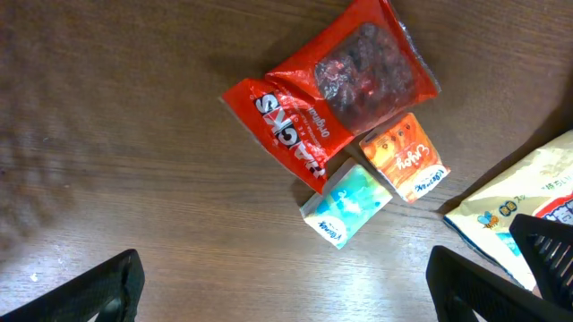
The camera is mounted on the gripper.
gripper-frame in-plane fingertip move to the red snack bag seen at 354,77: Right by 0.055 metres, up by 0.030 metres
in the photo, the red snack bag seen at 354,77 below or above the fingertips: Above
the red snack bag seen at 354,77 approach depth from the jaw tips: 0.168 metres
